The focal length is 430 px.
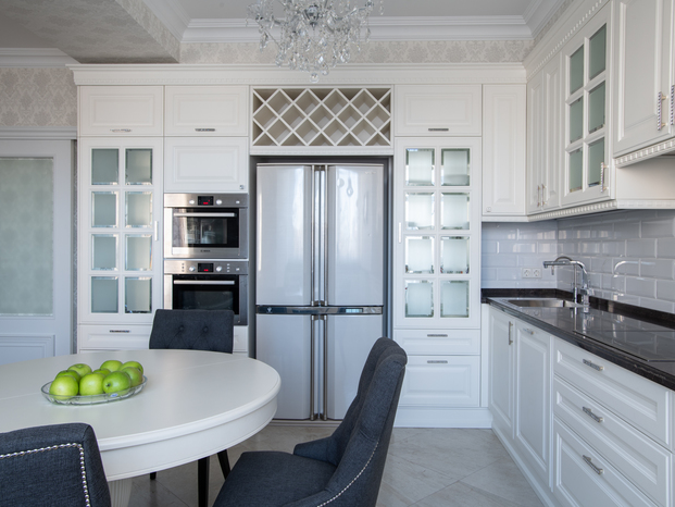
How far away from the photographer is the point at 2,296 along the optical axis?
365cm

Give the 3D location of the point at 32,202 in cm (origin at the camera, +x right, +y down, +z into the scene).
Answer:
(-256, -42, 368)

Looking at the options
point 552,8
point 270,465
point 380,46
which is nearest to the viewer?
point 270,465

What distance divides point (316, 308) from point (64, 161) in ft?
8.12

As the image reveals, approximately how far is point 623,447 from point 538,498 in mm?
940

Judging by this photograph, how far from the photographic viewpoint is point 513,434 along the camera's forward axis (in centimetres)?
252

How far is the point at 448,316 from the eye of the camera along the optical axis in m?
3.07

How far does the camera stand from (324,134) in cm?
308

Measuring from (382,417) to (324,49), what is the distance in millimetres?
1589

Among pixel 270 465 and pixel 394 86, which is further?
pixel 394 86

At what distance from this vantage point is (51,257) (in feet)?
12.0

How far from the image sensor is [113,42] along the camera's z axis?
2.93 m

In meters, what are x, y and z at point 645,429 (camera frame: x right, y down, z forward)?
(0.95, 0.54, 1.31)

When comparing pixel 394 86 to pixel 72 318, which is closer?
pixel 394 86

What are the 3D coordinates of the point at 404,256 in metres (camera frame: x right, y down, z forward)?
(0.48, 0.02, 3.08)

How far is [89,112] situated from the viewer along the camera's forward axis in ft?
10.3

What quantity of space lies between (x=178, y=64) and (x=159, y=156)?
25.9 inches

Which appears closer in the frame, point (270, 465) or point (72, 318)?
point (270, 465)

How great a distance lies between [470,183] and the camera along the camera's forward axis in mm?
3043

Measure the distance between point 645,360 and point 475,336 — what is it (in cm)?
175

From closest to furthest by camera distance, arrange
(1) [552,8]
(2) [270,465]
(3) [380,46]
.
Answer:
1. (2) [270,465]
2. (1) [552,8]
3. (3) [380,46]

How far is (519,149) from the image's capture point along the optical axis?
302 cm

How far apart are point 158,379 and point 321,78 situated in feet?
7.62
